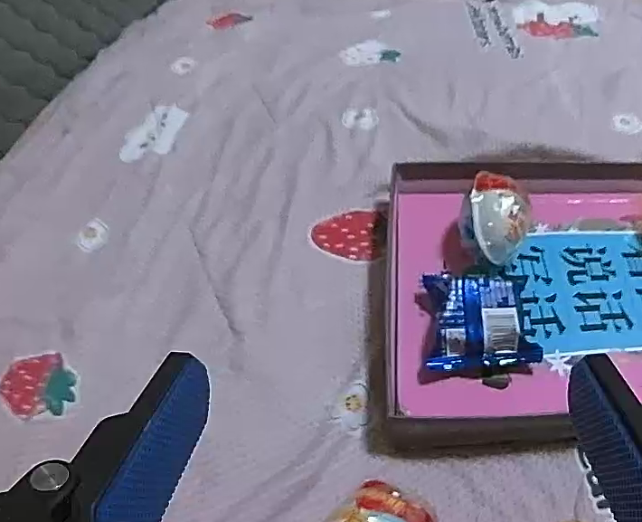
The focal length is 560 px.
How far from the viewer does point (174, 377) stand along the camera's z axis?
0.366 feet

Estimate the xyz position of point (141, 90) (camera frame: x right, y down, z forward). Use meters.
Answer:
(-0.217, -0.195, 0.616)

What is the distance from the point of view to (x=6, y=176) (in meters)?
0.518

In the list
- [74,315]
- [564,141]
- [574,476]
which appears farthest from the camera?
[564,141]

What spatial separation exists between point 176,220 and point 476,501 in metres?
0.316

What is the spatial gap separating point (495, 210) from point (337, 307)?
128 mm

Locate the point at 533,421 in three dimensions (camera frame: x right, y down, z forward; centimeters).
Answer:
(11.3, 8.9, 28.0)

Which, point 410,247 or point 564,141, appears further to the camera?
point 564,141

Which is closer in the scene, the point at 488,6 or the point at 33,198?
the point at 33,198

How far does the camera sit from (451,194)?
452 millimetres

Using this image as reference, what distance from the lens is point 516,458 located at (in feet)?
0.967

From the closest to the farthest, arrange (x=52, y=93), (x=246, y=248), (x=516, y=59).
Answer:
(x=246, y=248), (x=516, y=59), (x=52, y=93)

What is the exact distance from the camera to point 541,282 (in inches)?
14.87

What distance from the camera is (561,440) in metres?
0.296

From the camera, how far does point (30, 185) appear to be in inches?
19.80

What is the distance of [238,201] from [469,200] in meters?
0.194

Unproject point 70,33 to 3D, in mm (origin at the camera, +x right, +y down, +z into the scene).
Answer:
(-394, -334, 746)

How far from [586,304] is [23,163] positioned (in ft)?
1.806

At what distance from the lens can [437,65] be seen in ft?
1.992

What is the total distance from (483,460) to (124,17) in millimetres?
913

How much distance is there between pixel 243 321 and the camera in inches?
14.87

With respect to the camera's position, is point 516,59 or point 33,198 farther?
point 516,59

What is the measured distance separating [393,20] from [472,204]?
442 millimetres
